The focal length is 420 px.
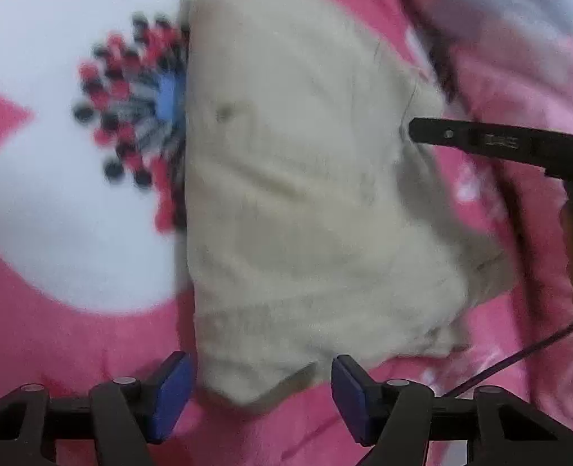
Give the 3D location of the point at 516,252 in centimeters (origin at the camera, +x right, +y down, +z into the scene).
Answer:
(27.9, 1.9, 46.4)

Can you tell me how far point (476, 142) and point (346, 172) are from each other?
0.092 meters

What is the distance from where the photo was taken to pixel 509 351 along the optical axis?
15.75 inches

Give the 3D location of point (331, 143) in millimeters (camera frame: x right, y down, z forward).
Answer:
(22, -43, 200)

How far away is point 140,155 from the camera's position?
184 millimetres

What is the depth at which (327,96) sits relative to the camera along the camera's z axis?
0.691ft

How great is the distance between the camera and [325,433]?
0.209 m

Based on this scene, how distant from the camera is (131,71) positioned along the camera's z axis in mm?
192

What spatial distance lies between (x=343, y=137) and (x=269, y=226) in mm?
67

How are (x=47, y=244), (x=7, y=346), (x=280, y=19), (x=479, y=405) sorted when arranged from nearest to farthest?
(x=479, y=405) < (x=7, y=346) < (x=47, y=244) < (x=280, y=19)

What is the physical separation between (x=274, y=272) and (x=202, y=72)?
0.098 meters

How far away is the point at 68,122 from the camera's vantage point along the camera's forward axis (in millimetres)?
162

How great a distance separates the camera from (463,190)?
0.435 metres

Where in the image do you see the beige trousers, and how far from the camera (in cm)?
(306, 209), 18.1 cm

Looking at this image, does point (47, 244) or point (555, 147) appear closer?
point (47, 244)

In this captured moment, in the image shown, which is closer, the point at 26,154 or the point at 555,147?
the point at 26,154

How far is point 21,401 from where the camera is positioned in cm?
7.9

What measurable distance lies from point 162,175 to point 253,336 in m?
0.090
